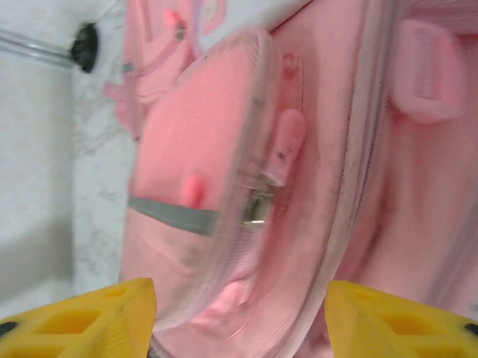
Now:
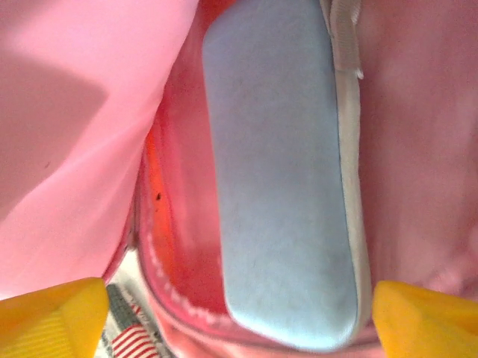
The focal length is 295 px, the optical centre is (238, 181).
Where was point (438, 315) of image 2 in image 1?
on the gripper
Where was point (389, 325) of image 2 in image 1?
on the gripper
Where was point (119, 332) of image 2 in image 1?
out of view
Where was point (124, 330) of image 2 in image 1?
out of view
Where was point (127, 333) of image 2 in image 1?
out of view
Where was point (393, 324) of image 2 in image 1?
on the gripper
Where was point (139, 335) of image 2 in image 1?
out of view
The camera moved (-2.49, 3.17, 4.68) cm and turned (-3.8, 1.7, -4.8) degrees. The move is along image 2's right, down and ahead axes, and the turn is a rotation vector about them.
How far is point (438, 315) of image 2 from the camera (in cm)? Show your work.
Same point in image 1: it moves with the camera, so can't triangulate
Depth by eye ≈ 6.8 cm
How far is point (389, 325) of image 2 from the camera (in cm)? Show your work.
Same point in image 1: it moves with the camera, so can't triangulate
Depth by eye ≈ 8.4 cm
